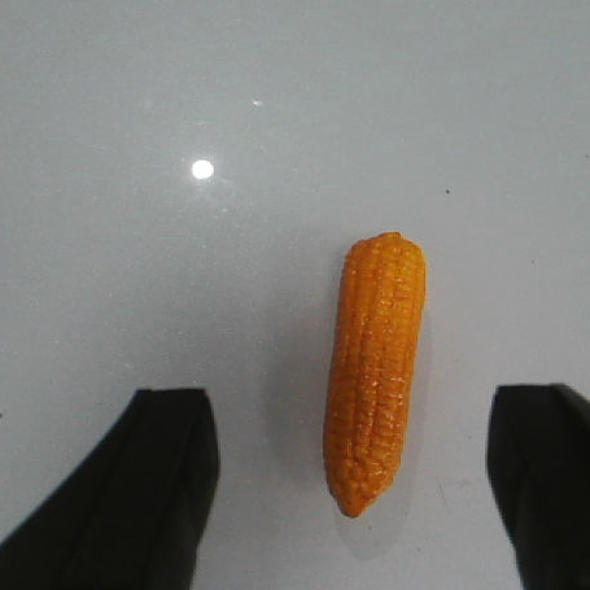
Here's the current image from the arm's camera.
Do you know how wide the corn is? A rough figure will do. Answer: 0.04 m.
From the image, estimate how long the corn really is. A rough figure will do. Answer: 0.14 m.
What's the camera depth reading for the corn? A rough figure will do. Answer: 0.30 m.
